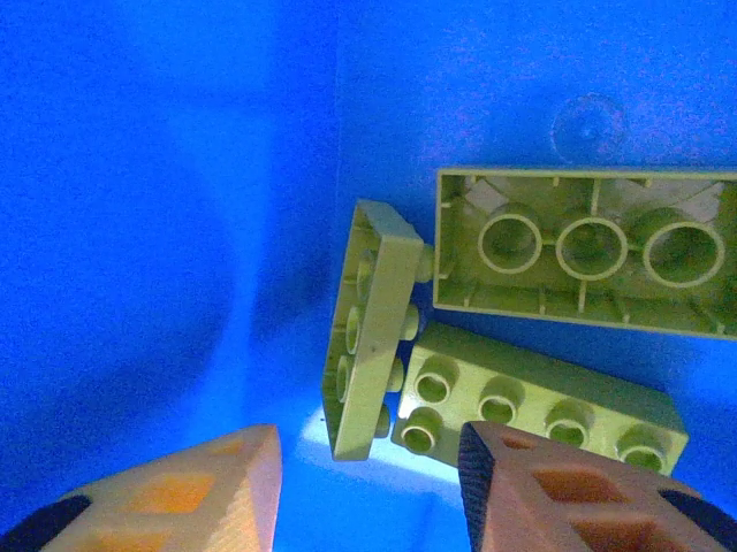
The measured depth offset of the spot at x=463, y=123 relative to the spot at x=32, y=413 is 0.05 meters.
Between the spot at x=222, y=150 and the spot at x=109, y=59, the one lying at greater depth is the spot at x=222, y=150.
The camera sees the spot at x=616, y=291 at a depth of 0.10 meters.
